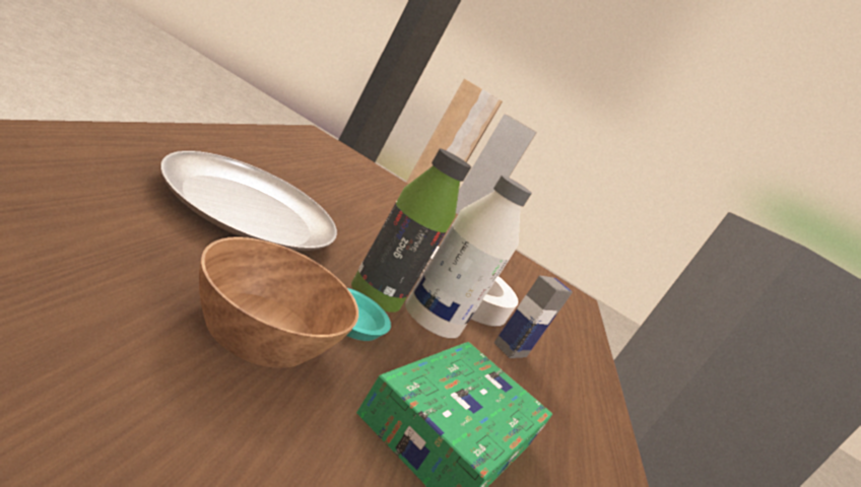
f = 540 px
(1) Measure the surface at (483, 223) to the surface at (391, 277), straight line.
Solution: 8.7 centimetres
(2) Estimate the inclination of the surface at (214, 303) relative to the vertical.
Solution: 17 degrees
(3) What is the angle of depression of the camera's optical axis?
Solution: 17 degrees
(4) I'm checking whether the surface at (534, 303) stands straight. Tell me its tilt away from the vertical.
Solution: 0 degrees
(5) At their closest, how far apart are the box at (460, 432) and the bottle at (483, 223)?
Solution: 5.1 centimetres
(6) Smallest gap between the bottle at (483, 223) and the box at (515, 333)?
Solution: 3.8 centimetres
